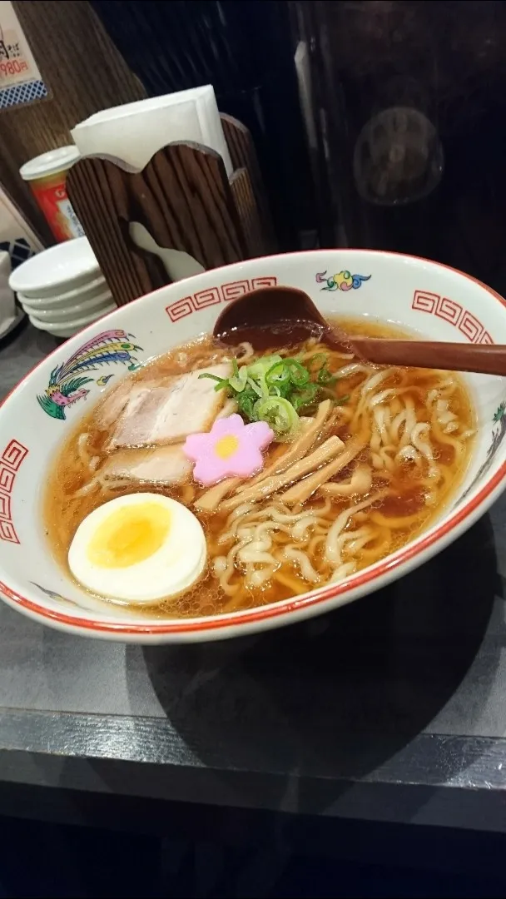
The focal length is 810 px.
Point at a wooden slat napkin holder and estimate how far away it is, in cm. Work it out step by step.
Location: (172, 211)
Endpoints: (82, 226), (262, 192)
Apparent span = √((262 - 82)² + (226 - 192)²) = 183 px
Physical span ≈ 11.3 cm
Depth = focal length · physical span / apparent span = 810 · 11.3 / 183 = 50.0 cm
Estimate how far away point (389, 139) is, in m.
0.42
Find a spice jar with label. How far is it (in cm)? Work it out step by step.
Location: (54, 190)
Endpoints: (46, 153), (65, 239)
Apparent span = √((65 - 46)² + (239 - 153)²) = 88 px
Physical span ≈ 6.5 cm
Depth = focal length · physical span / apparent span = 810 · 6.5 / 88 = 59.8 cm
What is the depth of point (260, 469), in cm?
40.6
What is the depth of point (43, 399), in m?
0.44
